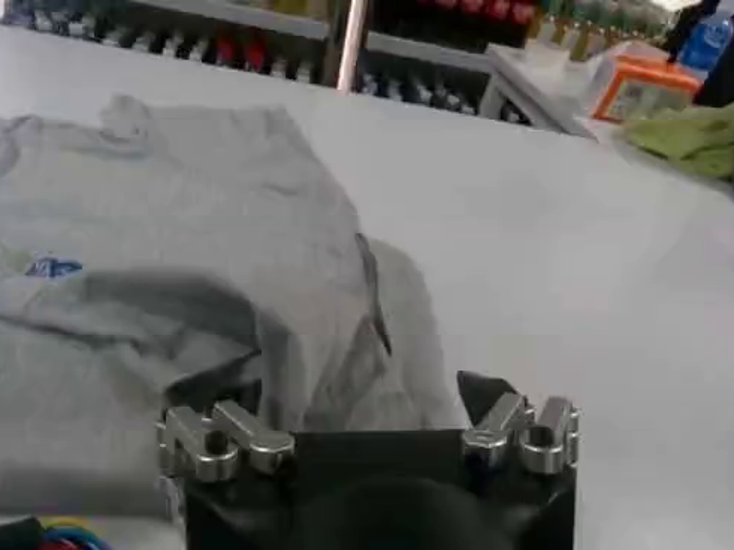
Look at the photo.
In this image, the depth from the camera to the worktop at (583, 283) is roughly 0.402 meters.
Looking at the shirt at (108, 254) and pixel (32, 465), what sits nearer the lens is pixel (32, 465).
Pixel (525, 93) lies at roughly 1.035 meters from the camera.
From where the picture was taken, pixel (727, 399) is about 0.326 meters away.
